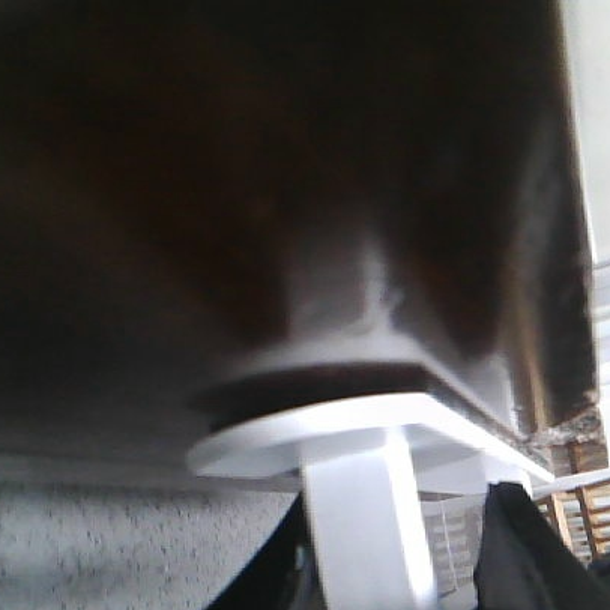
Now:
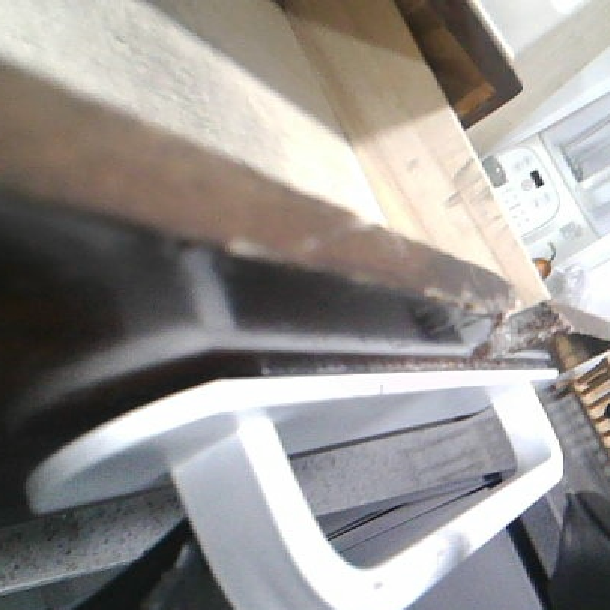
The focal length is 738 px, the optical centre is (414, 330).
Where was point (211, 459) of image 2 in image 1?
moved
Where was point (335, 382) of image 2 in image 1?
moved
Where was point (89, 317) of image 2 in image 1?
moved
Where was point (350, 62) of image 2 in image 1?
hidden
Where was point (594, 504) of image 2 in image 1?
on the gripper
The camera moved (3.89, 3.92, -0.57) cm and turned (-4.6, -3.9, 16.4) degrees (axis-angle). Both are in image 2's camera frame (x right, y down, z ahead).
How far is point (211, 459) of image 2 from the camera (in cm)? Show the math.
Match in image 1: it moved, so can't triangulate
Estimated depth ≈ 9.4 cm
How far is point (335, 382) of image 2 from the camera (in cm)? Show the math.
Match in image 1: it moved, so can't triangulate
Estimated depth ≈ 11.0 cm
